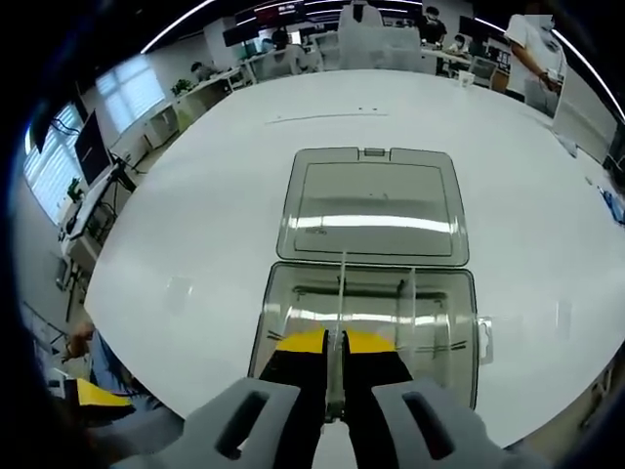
please estimate depth for the point at [240, 86]
Answer:
~285.4cm
How far is the point at [456, 146] from me, looking through this camera?
Answer:
~30.0cm
Between the point at [501, 181] and the point at [455, 87], which is nearer the lens?
Answer:
The point at [501, 181]
whether the point at [307, 100] is farther from the viewer than the point at [205, 262]
True or false?
Answer:
True
Work out how far the point at [223, 183] is from the camera's viewpoint.
Answer:
~32.0cm
